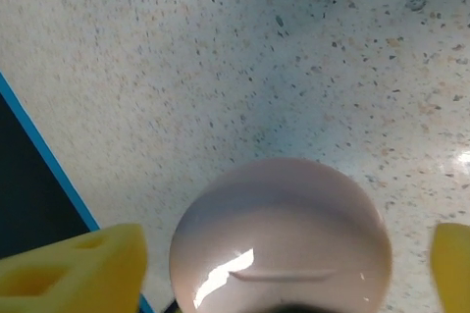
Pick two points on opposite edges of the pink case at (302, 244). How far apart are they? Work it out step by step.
Actual size: about 5.0 cm
Edge pixels: (171, 244), (390, 244)
Size in the image = 390 - 171 = 219 px
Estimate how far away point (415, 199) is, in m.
0.182
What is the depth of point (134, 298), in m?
0.089
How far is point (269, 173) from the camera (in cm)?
8.6
